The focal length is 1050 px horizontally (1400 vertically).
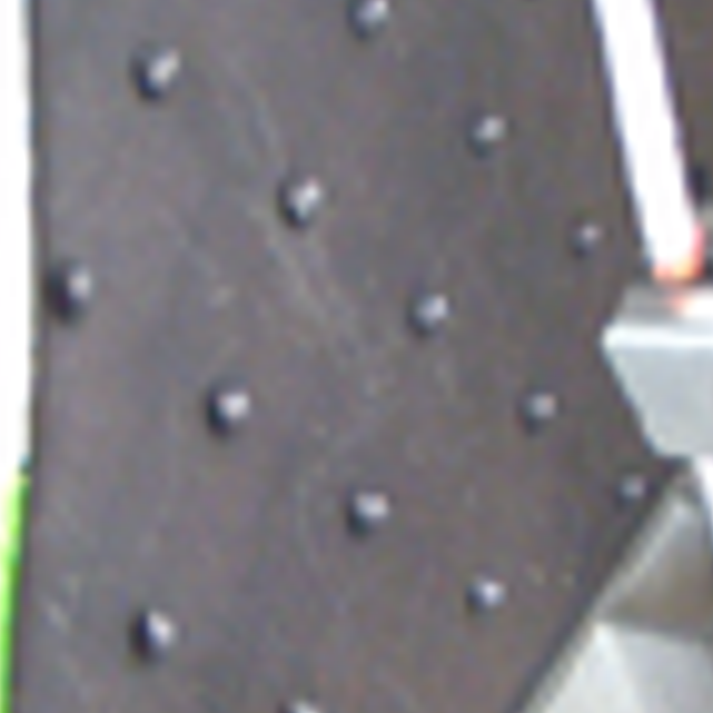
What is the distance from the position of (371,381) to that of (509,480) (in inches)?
1.14

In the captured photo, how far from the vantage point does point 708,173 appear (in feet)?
0.684

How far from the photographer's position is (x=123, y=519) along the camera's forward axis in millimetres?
145

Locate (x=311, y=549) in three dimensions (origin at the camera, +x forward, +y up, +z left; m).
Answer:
(0.160, -0.022, 0.007)

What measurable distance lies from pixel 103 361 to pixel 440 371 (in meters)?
0.056

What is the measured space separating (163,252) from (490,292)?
5.7cm

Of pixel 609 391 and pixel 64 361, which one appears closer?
pixel 64 361

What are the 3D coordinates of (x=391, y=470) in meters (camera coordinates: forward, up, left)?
(0.167, -0.014, -0.006)

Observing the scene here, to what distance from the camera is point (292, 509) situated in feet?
0.520

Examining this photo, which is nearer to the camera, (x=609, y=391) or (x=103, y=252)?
(x=103, y=252)

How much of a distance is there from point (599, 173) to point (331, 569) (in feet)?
0.249

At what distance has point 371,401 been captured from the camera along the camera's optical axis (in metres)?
0.166

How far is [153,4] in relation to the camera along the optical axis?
5.92 inches

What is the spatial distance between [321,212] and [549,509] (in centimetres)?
5.6

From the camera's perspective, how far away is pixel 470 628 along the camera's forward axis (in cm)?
17.3

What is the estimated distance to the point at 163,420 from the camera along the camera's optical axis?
0.149 metres

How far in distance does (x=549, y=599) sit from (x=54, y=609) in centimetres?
8.6

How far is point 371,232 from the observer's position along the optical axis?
0.549ft

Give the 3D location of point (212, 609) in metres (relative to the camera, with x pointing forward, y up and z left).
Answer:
(0.152, -0.028, 0.021)

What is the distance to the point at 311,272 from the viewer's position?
0.531ft
